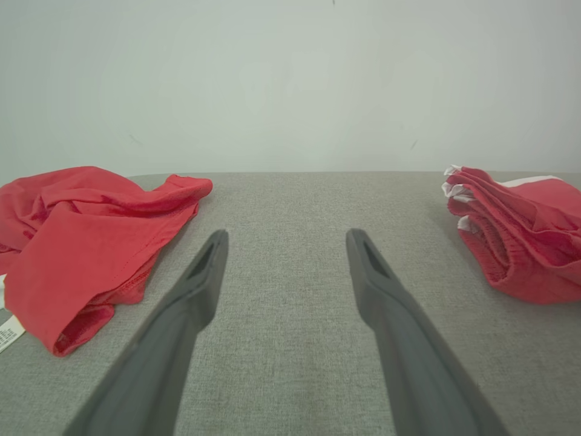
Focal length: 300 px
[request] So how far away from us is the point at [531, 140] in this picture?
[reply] 62.1 cm
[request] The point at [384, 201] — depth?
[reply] 36.5 cm
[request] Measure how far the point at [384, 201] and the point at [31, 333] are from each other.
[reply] 36.6 cm
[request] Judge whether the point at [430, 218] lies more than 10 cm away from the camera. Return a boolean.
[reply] true
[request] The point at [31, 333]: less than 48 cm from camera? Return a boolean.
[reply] true
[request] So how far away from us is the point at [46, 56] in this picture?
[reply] 53.7 cm
